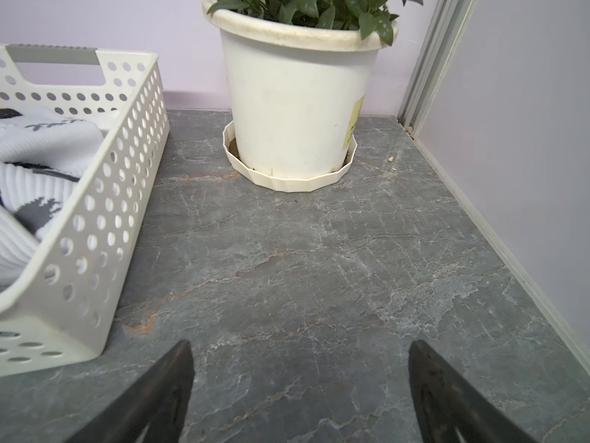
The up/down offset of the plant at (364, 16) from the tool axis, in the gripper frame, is 5.0 in up.
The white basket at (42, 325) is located 4.8 in from the end effector's fingertips.
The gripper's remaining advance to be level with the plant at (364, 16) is 5.9 in.
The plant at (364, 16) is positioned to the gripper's right.
